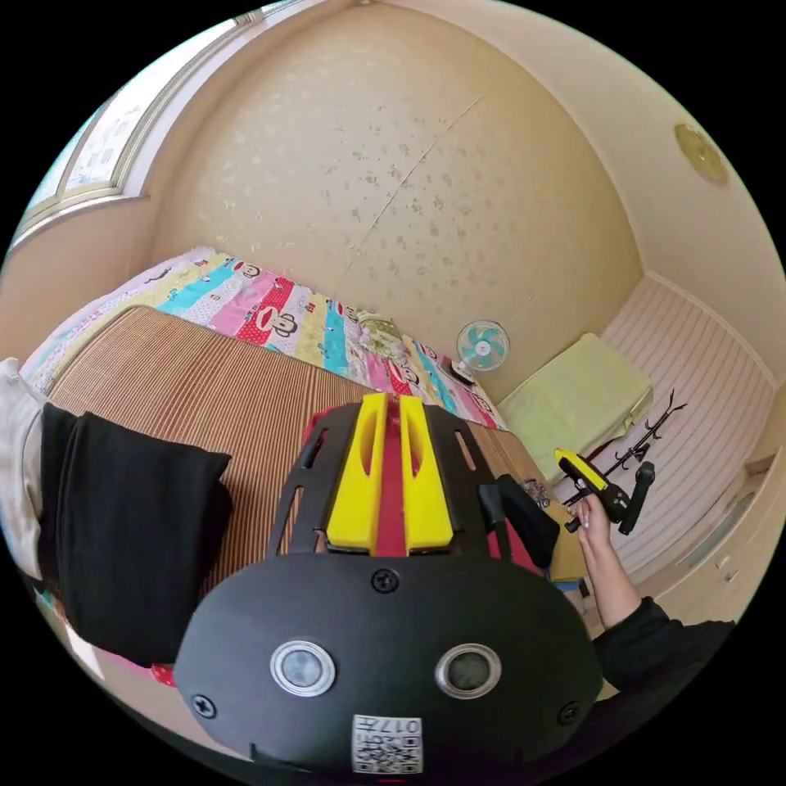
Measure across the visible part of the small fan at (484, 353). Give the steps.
True span ≈ 43.0 cm
Edge pixels: (457, 344), (504, 360)
Span in the image = sqrt((504 - 457)^2 + (360 - 344)^2) = 50 px
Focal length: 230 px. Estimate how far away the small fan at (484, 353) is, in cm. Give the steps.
Distance = focal length * true span / span in the image = 230 * 43.0 / 50 = 197.8 cm
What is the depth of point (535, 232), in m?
1.530
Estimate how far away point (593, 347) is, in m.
2.141
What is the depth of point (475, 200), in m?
1.342
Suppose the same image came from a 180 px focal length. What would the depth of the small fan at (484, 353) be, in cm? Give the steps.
Distance = focal length * true span / span in the image = 180 * 43.0 / 50 = 154.8 cm
